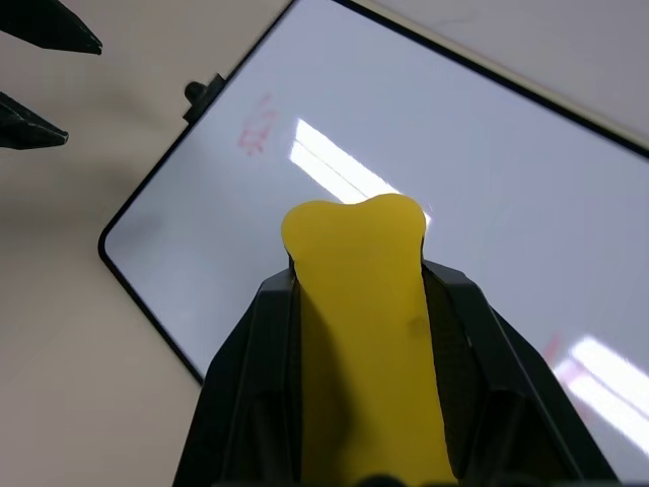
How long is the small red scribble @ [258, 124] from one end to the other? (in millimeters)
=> 34mm
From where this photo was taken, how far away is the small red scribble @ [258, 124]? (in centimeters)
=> 21.4cm
